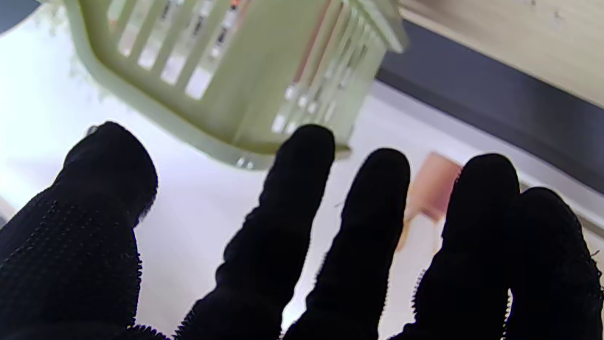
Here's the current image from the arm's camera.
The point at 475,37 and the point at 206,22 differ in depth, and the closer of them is the point at 206,22.
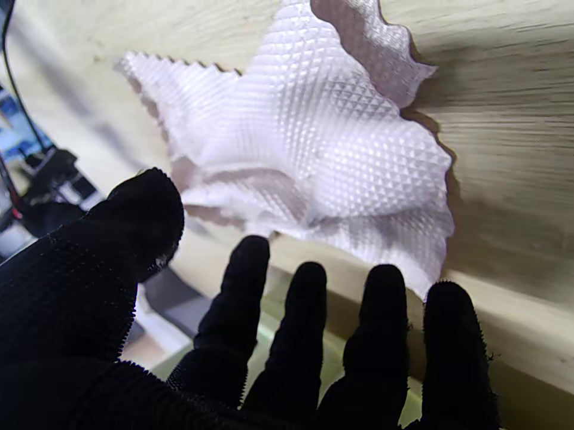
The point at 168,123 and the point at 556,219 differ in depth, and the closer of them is the point at 556,219.
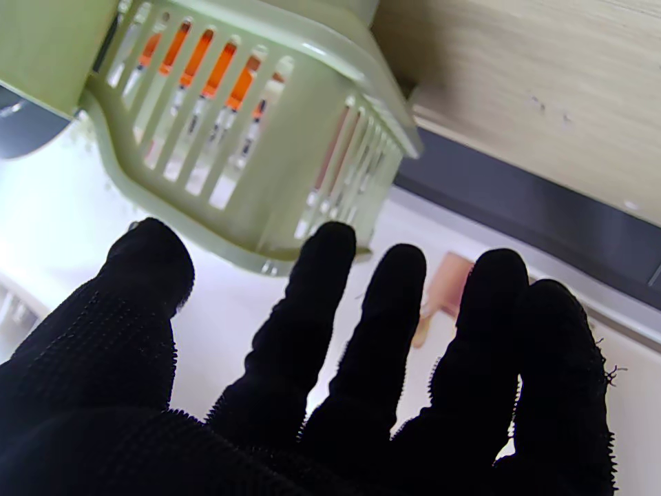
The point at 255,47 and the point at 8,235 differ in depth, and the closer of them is the point at 255,47.
